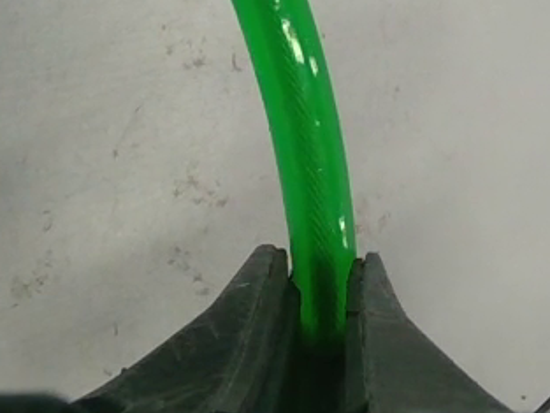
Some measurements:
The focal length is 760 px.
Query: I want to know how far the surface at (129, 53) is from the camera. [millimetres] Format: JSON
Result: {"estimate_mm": 284}
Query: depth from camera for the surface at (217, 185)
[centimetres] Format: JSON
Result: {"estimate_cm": 32.4}
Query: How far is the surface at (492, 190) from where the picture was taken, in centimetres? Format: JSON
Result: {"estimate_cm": 48.4}
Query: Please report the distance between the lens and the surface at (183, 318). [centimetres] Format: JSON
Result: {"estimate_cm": 32.3}
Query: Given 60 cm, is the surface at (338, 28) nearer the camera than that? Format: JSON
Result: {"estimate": true}
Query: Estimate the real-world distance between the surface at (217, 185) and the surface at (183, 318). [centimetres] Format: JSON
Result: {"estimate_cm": 5.7}
